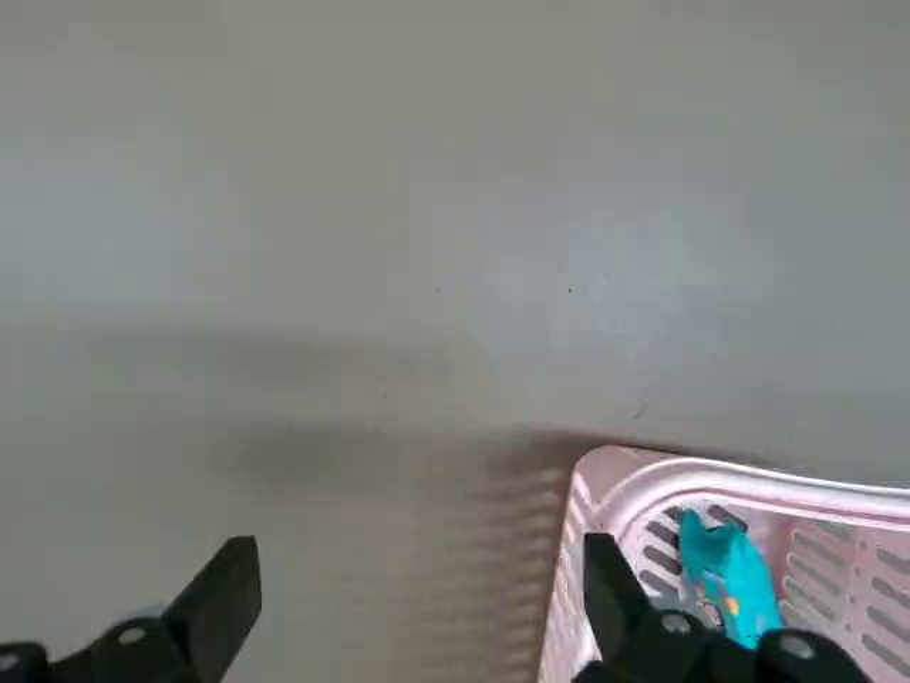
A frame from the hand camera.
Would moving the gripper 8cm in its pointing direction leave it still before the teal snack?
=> yes
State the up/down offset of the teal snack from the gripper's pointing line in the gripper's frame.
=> 11.2cm down
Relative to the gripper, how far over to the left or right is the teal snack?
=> 18.1cm to the right
